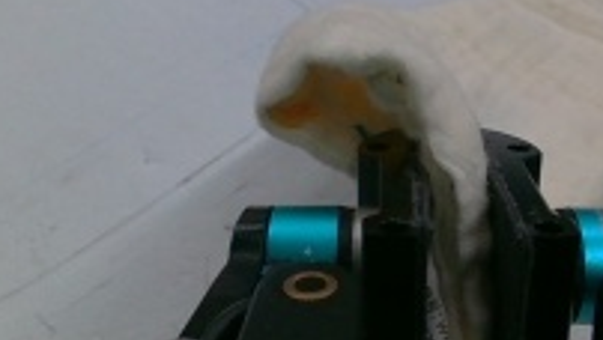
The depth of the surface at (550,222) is 7.5cm.
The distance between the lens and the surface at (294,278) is 7.3cm.
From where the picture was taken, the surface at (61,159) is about 17.5cm away.
